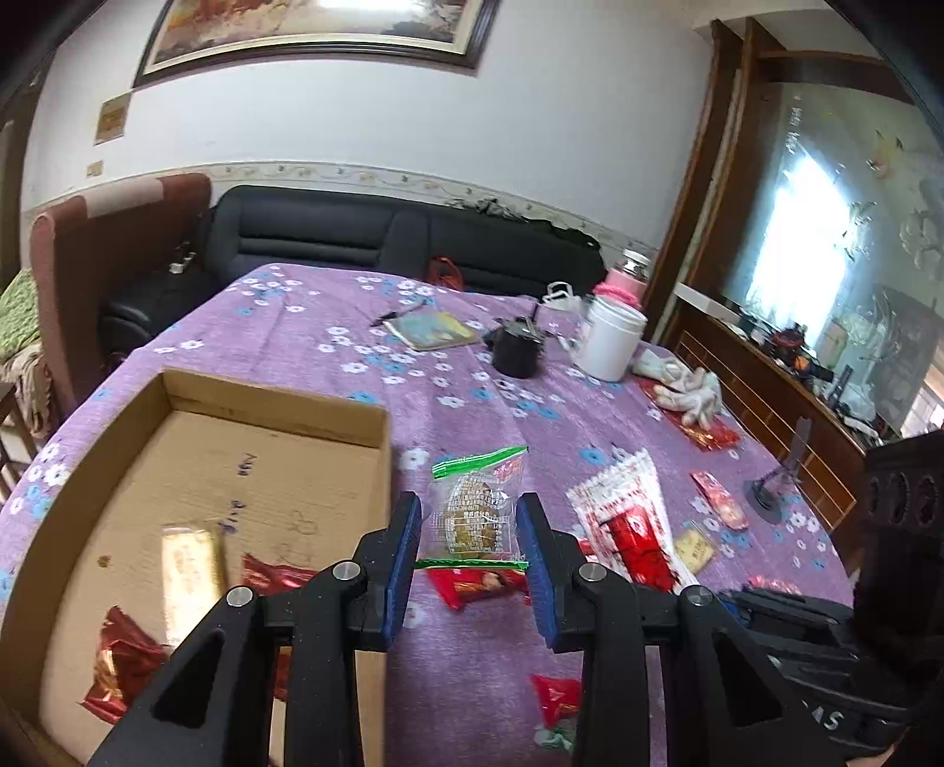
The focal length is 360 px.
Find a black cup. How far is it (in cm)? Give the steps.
Pixel: (517, 351)
Edge pixels: (510, 320), (529, 378)
Size in the image = sqrt((529 - 510)^2 + (378 - 320)^2) = 61 px
True size ≈ 7.6 cm
Depth = focal length * true size / size in the image = 360 * 7.6 / 61 = 44.9 cm
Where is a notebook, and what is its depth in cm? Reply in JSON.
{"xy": [434, 331], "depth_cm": 48.1}
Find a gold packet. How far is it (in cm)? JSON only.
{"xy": [189, 561], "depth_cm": 13.9}
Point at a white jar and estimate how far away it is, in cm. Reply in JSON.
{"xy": [611, 343], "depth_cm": 47.5}
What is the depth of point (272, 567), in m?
0.158
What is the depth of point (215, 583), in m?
0.137
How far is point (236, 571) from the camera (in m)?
0.159
